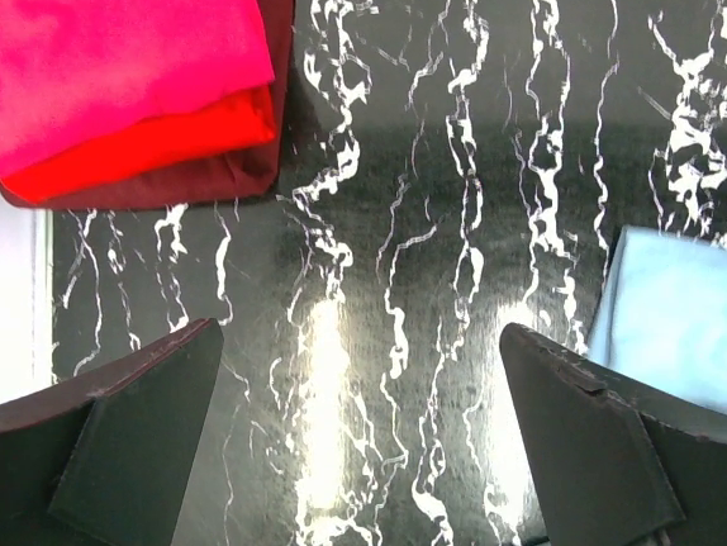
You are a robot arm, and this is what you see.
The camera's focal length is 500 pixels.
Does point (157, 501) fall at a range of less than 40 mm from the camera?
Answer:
no
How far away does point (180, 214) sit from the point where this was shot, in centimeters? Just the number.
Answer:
39.5
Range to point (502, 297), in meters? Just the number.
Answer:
0.370
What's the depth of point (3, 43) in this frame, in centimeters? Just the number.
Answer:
30.0
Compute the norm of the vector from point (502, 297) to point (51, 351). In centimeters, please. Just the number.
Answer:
37.0
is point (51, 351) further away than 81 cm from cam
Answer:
no
